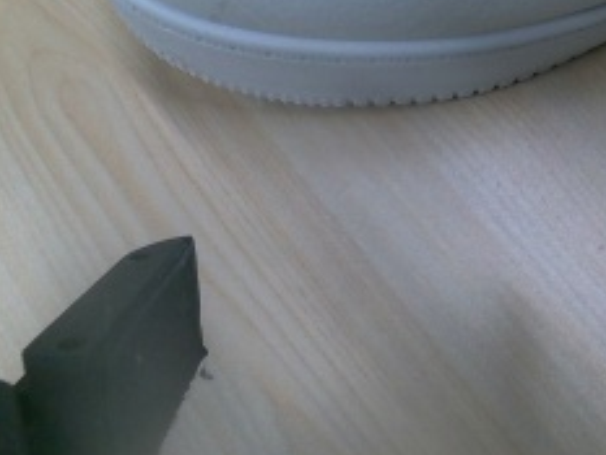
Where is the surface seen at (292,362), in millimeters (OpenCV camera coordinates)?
(-2, 33, 139)

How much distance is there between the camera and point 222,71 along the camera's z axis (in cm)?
13.5

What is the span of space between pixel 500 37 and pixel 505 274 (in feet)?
0.180

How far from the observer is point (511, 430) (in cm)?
12.7

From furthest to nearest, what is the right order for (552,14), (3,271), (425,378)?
(3,271)
(425,378)
(552,14)

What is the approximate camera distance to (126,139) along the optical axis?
0.159 meters

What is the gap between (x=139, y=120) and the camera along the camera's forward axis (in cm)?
16.0

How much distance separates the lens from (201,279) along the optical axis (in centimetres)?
14.8

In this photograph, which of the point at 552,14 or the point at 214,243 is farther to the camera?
the point at 214,243

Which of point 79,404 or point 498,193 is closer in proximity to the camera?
point 79,404

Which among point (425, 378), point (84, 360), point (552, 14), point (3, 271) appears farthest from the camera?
point (3, 271)

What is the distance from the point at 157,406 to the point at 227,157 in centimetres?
8.3

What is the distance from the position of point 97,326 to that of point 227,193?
8.2 cm

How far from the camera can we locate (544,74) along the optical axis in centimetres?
14.2

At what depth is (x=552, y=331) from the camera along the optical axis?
129 millimetres

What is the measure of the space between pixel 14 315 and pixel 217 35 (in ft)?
0.302

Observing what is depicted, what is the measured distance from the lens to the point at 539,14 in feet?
0.364

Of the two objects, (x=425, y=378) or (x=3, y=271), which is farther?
(x=3, y=271)

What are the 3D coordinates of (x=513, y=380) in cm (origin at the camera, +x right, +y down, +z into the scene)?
(5.0, 3.6, 12.9)

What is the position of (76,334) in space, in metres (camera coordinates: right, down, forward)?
(-0.027, 0.013, 0.070)

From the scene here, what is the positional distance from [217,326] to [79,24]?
97 millimetres

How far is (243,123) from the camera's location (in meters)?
0.154
